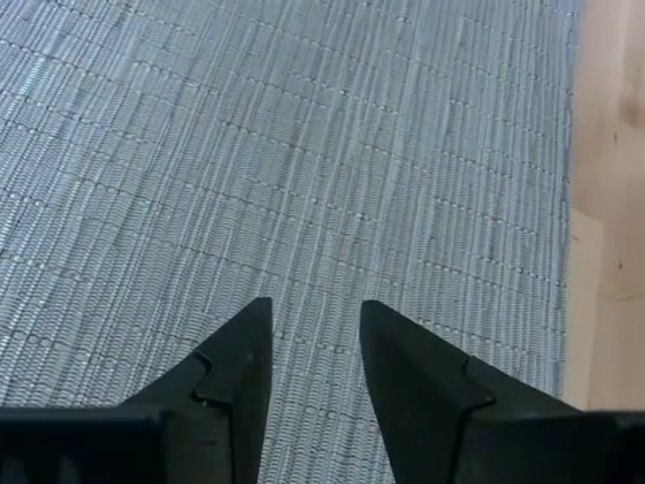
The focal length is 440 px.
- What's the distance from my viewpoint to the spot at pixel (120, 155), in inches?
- 7.3 inches
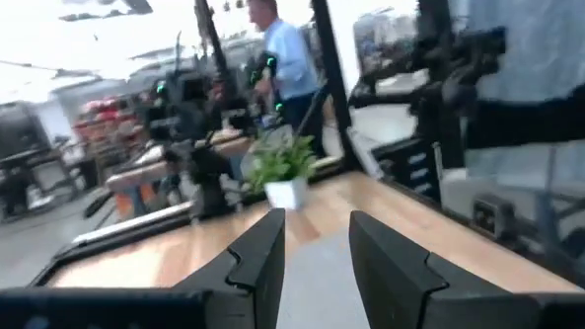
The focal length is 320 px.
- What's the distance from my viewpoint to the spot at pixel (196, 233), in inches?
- 28.7 inches
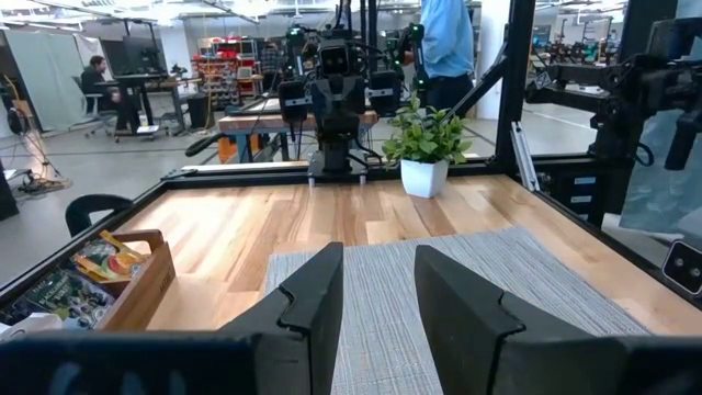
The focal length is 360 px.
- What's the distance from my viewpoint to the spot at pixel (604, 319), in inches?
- 13.3 inches
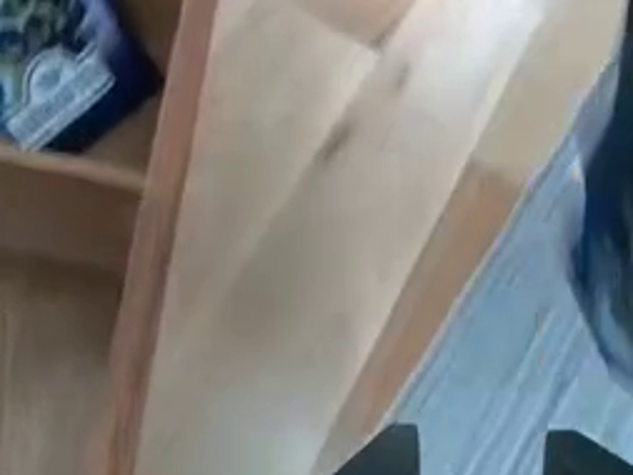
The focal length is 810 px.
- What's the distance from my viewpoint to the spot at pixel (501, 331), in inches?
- 9.8 inches
